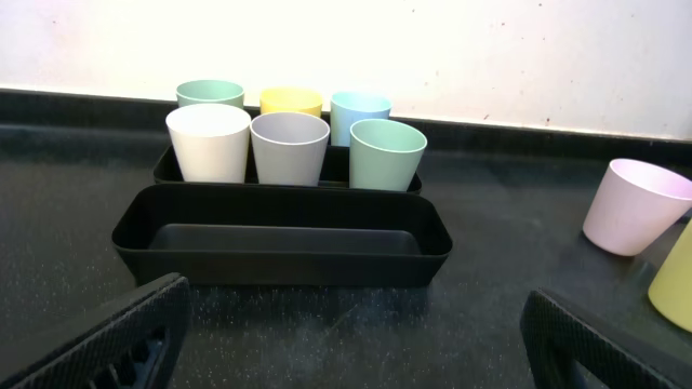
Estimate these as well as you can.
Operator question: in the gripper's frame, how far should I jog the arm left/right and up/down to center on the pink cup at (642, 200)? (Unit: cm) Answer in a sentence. Aligning the claw with the pink cup at (642, 200) in the end effector's frame takes 27.1 cm right and 7.6 cm down.
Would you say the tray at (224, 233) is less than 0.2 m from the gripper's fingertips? no
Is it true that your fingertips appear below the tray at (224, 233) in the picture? Yes.
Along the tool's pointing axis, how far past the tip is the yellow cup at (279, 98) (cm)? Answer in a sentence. In the pointing direction, the distance still to close between the jaws and the yellow cup at (279, 98) is 33.8 cm.
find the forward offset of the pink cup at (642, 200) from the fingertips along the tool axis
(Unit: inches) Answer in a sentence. The remaining forward travel before the fingers are even with the pink cup at (642, 200) is 9.3 in.
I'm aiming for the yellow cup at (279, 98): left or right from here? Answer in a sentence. In this image, the yellow cup at (279, 98) sits on the gripper's left.
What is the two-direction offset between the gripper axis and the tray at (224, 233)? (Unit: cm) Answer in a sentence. To line the gripper up with the tray at (224, 233) in its own frame, it should move 11.9 cm left and 10.4 cm down.
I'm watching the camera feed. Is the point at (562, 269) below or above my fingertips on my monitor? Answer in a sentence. In the image, the point at (562, 269) is above the fingertips.
